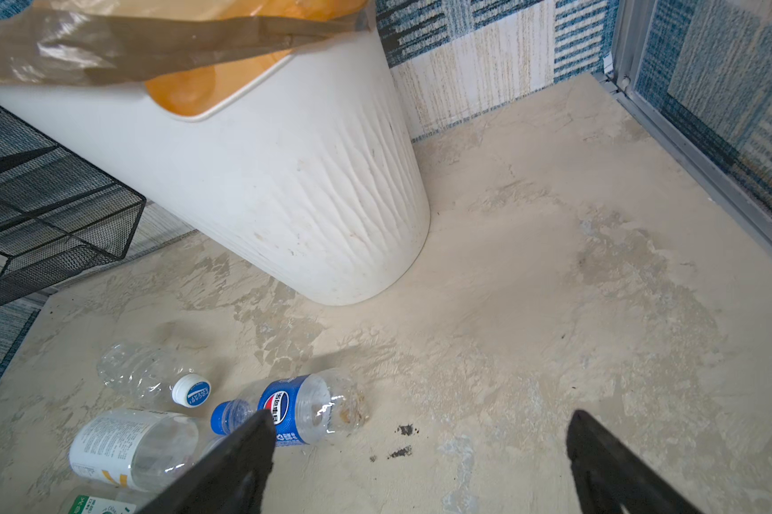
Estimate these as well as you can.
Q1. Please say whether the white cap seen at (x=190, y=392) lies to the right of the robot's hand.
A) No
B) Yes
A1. A

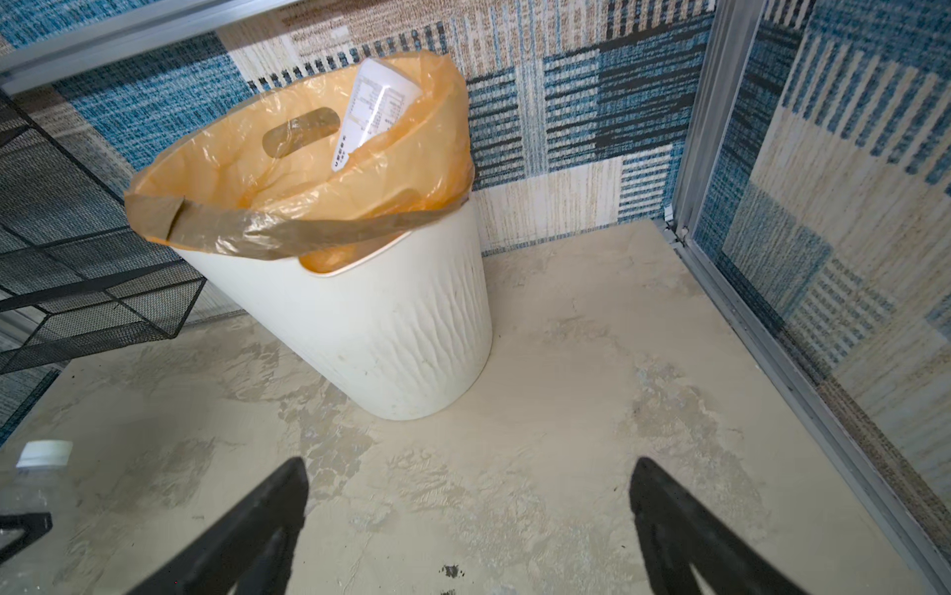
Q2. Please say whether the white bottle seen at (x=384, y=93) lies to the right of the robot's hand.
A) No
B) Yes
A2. A

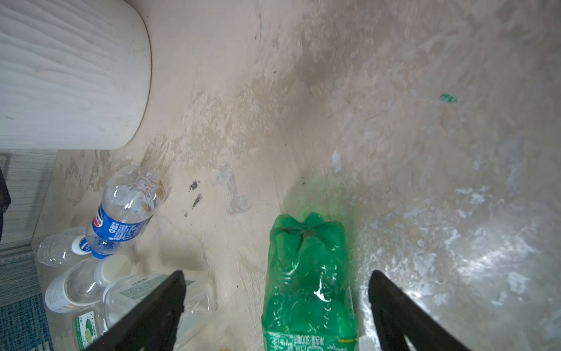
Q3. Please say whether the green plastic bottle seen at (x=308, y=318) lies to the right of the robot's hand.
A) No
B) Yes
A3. B

